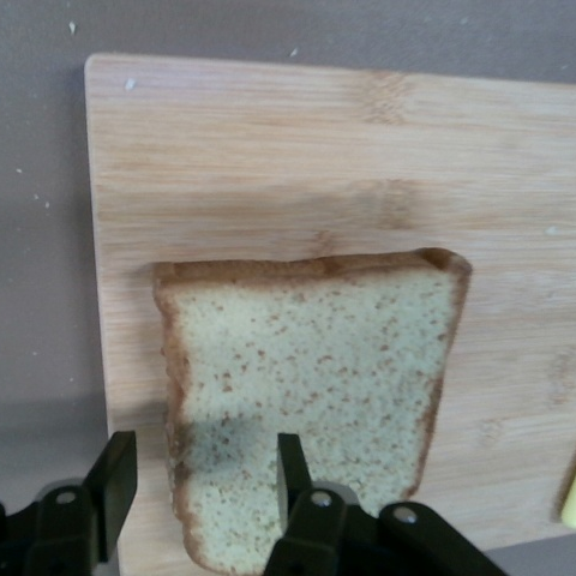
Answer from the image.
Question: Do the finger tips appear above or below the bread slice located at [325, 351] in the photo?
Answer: below

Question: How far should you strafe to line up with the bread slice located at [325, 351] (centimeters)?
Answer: right: 4 cm

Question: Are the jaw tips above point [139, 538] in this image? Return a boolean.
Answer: true

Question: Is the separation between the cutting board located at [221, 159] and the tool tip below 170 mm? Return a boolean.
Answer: true

